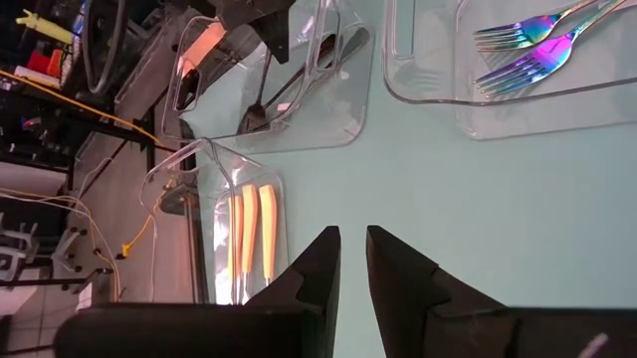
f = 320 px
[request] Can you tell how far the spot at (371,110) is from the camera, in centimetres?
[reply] 34
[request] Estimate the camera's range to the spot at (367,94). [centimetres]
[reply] 34
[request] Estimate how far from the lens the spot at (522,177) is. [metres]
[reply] 0.24
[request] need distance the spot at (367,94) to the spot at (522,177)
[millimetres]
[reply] 170
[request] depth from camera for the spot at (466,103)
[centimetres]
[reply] 27
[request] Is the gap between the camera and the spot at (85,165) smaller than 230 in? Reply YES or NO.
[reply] YES
